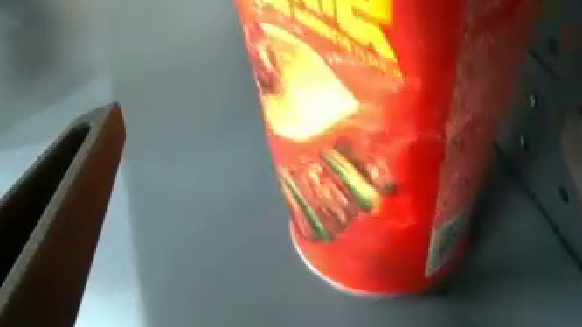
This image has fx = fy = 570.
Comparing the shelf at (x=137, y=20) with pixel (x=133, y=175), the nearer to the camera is pixel (x=133, y=175).
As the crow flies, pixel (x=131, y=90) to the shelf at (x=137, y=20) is 0.058 metres.
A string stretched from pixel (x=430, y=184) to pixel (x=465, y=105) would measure 0.028 metres.
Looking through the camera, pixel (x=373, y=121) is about 0.132 metres away.
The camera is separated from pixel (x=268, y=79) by 0.144 metres.
